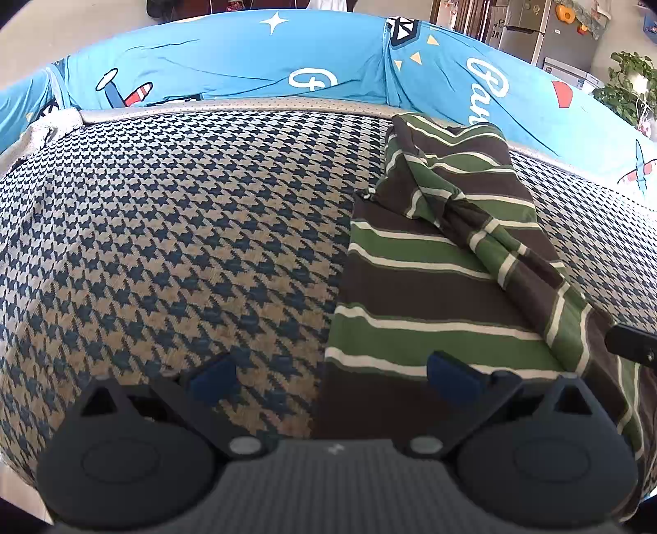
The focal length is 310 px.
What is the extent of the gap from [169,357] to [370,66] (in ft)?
1.567

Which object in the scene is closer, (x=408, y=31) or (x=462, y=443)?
(x=462, y=443)

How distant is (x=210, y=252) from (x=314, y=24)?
1.386 feet

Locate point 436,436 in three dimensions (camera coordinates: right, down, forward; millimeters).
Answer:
(24, 36, 63)

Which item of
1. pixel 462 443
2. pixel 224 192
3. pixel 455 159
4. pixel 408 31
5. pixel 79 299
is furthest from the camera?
pixel 408 31

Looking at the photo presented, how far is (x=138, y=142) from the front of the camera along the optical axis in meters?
0.329

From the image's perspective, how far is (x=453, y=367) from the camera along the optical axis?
0.368ft

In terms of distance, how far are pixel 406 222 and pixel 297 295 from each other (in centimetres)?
11.8

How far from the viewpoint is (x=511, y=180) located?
11.05 inches

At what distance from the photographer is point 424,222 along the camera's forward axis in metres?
0.254

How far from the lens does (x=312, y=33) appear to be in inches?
14.46

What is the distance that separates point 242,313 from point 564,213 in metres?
0.401

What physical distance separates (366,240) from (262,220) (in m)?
0.086

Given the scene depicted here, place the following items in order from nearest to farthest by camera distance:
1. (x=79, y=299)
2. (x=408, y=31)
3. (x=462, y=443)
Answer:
(x=462, y=443) → (x=79, y=299) → (x=408, y=31)

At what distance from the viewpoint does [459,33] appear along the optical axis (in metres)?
0.366

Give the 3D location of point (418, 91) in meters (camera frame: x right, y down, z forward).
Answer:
(0.134, -0.310, 0.410)

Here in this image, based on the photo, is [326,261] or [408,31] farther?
[408,31]

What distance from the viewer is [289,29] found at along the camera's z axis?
1.193ft

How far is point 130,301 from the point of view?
0.578 feet

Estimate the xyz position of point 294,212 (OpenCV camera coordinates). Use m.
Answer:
(-0.035, -0.060, 0.254)

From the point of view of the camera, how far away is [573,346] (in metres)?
0.164

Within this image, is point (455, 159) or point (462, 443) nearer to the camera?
point (462, 443)

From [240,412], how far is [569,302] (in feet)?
0.810
